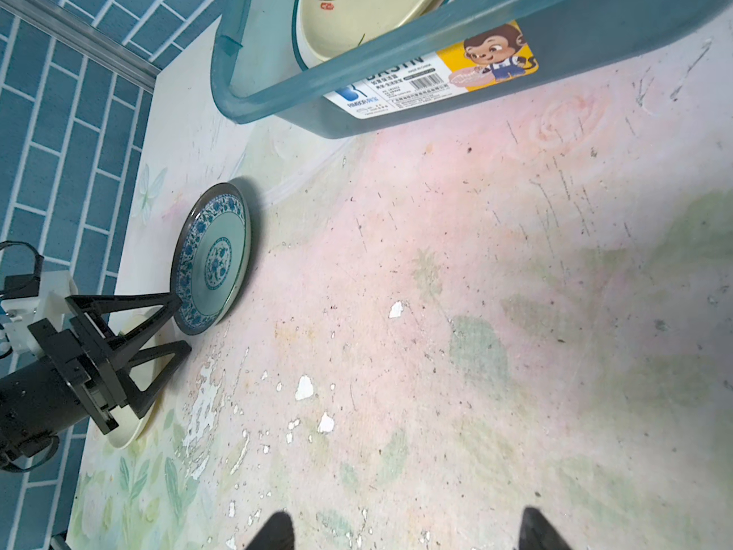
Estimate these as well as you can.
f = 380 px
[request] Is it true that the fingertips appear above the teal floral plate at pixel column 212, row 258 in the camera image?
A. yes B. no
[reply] B
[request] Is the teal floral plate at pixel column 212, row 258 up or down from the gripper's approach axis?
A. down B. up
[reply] A
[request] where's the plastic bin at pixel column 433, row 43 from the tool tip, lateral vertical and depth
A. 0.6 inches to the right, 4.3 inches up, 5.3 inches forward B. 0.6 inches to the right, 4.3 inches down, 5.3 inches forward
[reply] A
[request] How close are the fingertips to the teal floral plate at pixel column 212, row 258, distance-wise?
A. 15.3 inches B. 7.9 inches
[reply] A
